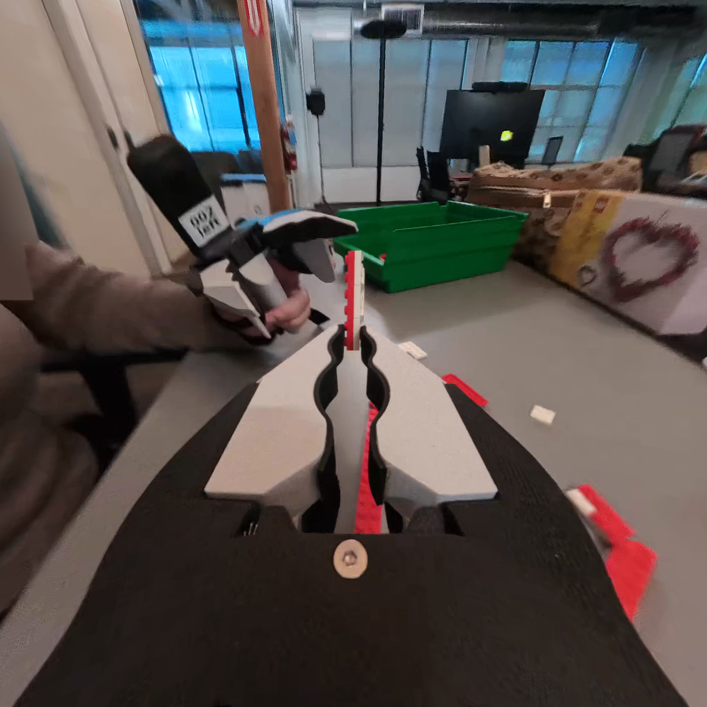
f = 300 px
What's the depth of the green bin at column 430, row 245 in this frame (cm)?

approx. 46.9 centimeters

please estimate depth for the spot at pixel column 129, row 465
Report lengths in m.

approx. 0.224 meters

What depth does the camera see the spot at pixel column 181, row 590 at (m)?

approx. 0.047 meters

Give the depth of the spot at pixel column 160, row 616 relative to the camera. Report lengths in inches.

approx. 1.7 inches

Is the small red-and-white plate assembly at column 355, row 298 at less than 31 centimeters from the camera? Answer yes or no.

yes

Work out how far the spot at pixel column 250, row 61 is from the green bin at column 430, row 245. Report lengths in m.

approx. 2.824 meters

